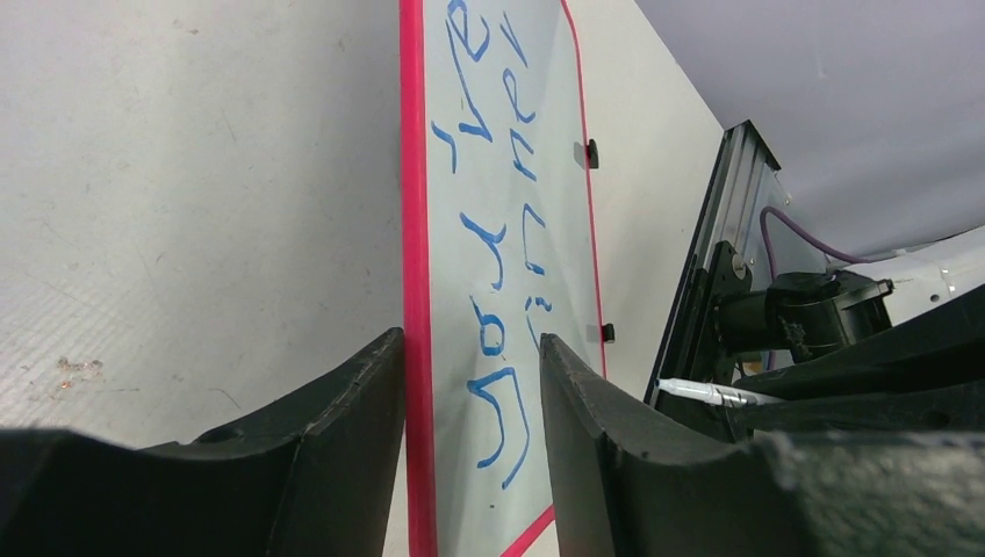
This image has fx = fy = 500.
Relative to where the hand is now, is the white pen left or right?
Answer:
Right, that's it.
how much further does the gripper need to advance to be level with the white pen
I need it in cm.
Answer:
3.9 cm ahead.
Work out how far left or right the board located at (501, 269) is from the claw. I need it in cm.
Answer:
Close to 0.9 cm right.
Along the gripper's axis, how far is the board located at (501, 269) ahead of the jaws in cm?
Answer:
Something like 4.7 cm.
